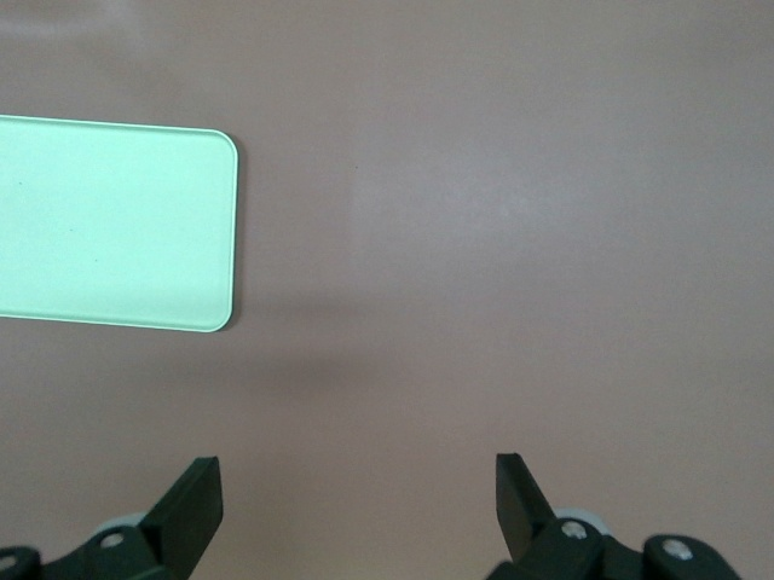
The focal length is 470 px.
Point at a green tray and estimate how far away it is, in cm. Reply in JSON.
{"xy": [116, 212], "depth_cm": 62.0}
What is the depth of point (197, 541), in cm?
13.1
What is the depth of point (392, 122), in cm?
60.2
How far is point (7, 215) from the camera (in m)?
0.622
